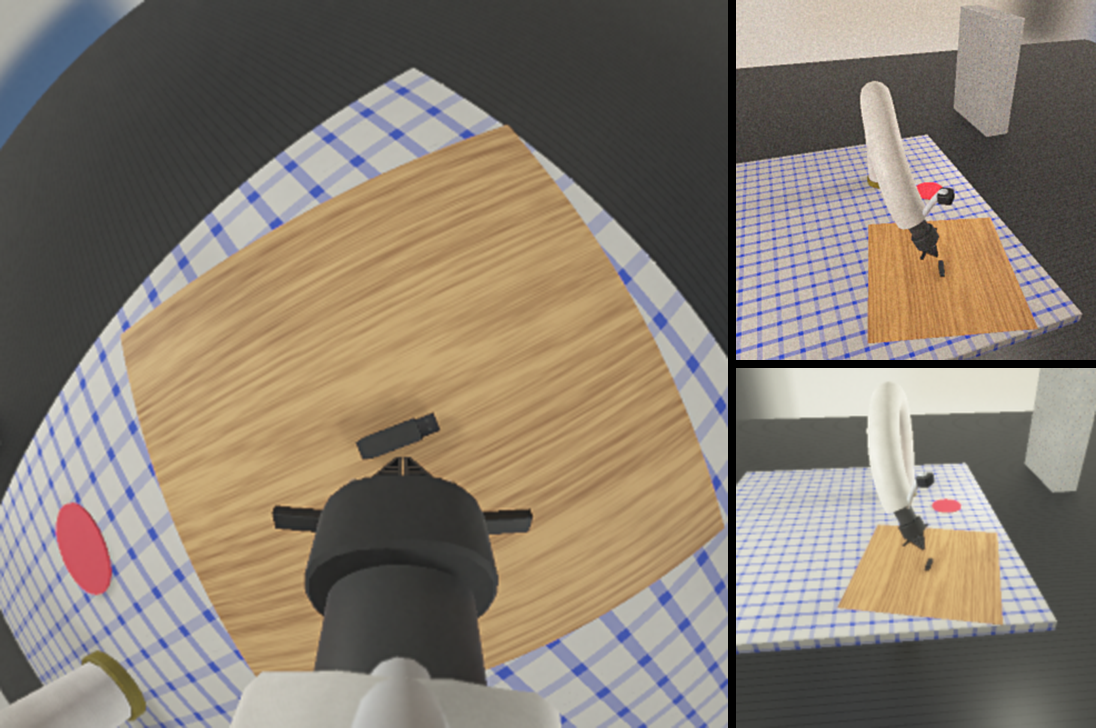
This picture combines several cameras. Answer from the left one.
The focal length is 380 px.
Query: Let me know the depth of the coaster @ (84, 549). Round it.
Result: Roughly 28 cm.
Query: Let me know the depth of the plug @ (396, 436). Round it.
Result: Roughly 22 cm.
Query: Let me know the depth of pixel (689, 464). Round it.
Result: Roughly 18 cm.
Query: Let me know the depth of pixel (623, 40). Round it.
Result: Roughly 92 cm.
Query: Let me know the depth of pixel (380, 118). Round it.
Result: Roughly 27 cm.
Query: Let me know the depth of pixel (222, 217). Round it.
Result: Roughly 29 cm.
